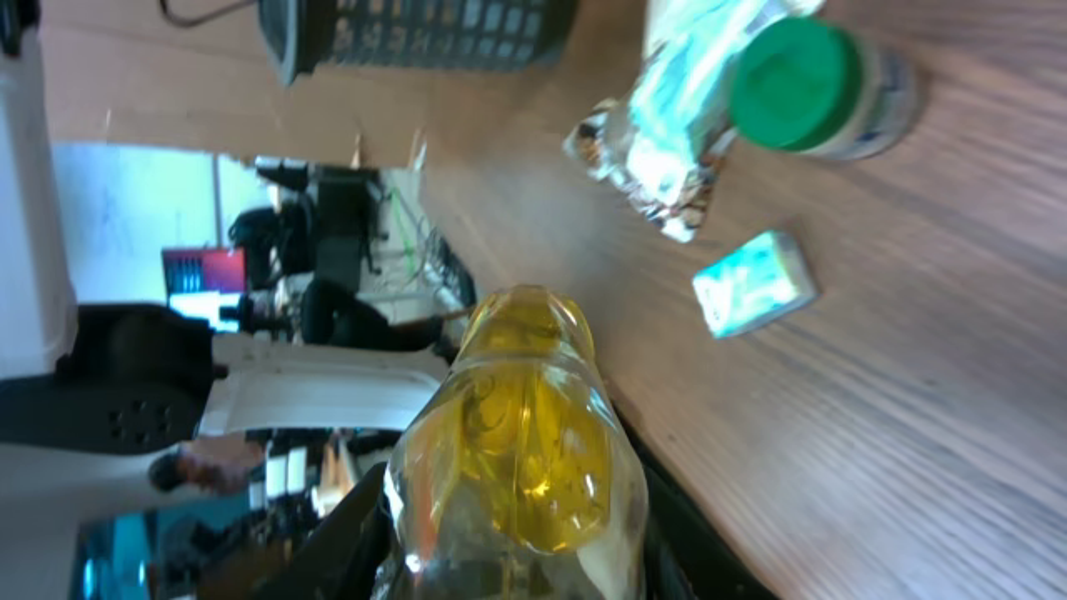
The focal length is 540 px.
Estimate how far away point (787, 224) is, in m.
0.373
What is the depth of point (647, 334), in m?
0.498
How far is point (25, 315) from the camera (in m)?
0.289
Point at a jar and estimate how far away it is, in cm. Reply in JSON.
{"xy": [824, 94], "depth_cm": 26.3}
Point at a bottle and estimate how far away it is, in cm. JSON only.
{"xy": [475, 502], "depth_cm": 8.7}
